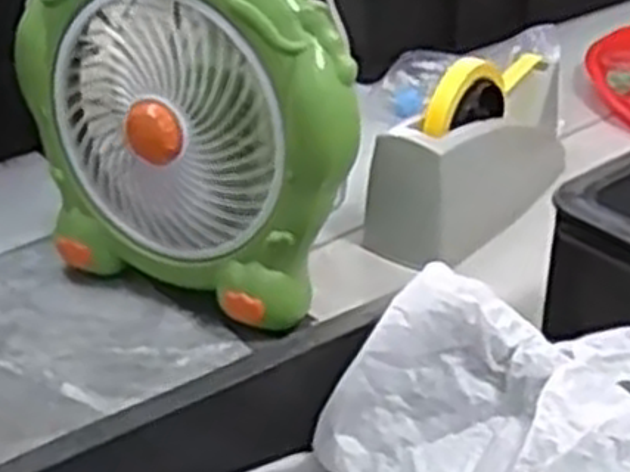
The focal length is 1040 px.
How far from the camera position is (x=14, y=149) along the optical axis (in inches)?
40.18

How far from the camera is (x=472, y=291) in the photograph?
54.5 centimetres

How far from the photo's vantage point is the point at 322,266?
77.4 centimetres

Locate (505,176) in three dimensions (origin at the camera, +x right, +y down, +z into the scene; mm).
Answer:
(149, -45, 823)

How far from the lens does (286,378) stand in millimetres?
540

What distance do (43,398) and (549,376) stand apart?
0.33 meters

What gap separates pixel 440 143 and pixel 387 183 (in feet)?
0.16

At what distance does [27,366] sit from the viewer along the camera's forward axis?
0.70 m

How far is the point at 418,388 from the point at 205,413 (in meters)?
0.11

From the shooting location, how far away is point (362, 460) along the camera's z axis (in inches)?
21.07

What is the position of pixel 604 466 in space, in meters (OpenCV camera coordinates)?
(0.129, 0.103, 0.458)

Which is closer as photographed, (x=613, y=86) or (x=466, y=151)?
(x=466, y=151)

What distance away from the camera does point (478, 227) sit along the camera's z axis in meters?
0.78

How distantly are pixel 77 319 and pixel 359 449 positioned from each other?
0.927 feet

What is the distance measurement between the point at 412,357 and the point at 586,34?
1.914 feet

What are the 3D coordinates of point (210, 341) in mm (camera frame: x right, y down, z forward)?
(-72, 73, 704)

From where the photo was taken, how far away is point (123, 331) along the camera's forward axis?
721mm

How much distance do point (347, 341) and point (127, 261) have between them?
9.73 inches

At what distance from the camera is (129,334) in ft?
2.35
